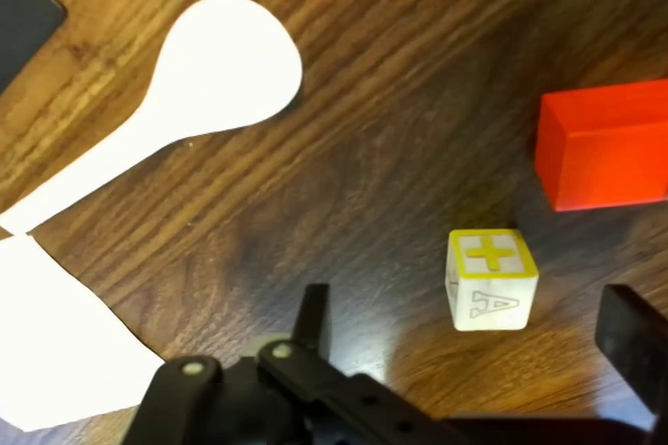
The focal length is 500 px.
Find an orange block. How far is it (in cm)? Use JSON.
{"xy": [614, 130], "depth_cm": 14.3}
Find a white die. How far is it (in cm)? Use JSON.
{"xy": [490, 281], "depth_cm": 18.4}
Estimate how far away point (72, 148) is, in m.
0.178
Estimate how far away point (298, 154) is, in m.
0.181
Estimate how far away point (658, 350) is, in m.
0.127
